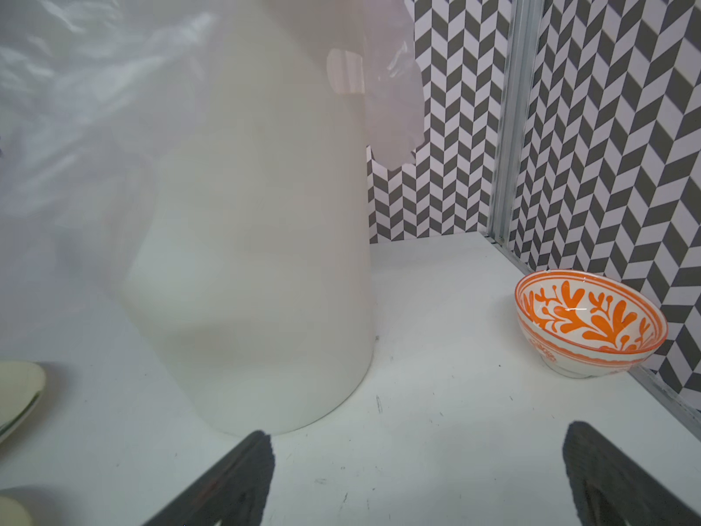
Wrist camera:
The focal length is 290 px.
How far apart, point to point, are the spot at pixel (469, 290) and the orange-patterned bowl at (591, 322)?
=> 14.3 centimeters
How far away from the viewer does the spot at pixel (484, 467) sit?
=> 18.4 centimeters
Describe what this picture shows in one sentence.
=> Two dark gripper fingers reach over a white surface with a large white bin lined with a translucent plastic bag, a white bowl with an orange leafy pattern, and pale objects partly in view at the left, in front of grey-and-white patterned walls.
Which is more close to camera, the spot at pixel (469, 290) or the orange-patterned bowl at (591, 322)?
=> the orange-patterned bowl at (591, 322)
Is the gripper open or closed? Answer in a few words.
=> It is open.
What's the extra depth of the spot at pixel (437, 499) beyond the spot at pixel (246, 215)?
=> 3.0 centimeters
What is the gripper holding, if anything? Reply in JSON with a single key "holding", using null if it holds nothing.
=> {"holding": null}
